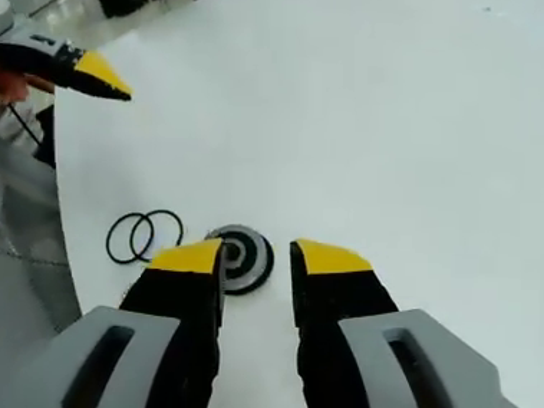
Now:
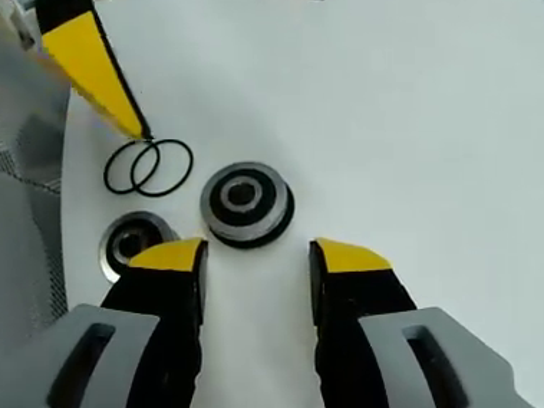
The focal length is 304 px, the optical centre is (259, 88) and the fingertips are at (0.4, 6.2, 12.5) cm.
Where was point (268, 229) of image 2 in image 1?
[255, 278]
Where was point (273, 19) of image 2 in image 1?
[232, 66]
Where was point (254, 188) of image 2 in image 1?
[239, 248]
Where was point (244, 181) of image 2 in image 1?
[231, 242]
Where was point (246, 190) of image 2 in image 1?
[232, 249]
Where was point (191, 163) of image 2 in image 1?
[181, 230]
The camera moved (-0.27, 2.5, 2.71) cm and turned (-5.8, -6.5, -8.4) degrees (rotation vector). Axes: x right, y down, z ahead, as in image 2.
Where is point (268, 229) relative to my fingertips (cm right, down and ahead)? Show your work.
In image 1: (255, 278)
Lens distortion: too large to triangulate
Depth by eye: about 12.4 cm
Right of the camera: about 0.4 cm
Down from the camera: about 6.2 cm
Offset = (right, down, depth) - fingertips = (0.4, 6.2, 12.4) - (0.4, 6.2, 12.5) = (0.0, 0.0, -0.1) cm
If I closed now, would that point be between the fingertips? yes
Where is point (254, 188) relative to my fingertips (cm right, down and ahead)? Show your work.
In image 1: (239, 248)
Lens distortion: too large to triangulate
Depth by eye: about 13.7 cm
Right of the camera: about -0.2 cm
Down from the camera: about 4.7 cm
Offset = (right, down, depth) - fingertips = (-0.2, 4.7, 13.7) - (0.4, 6.2, 12.5) = (-0.6, -1.5, 1.2) cm
If I closed now, would that point be between the fingertips? maybe
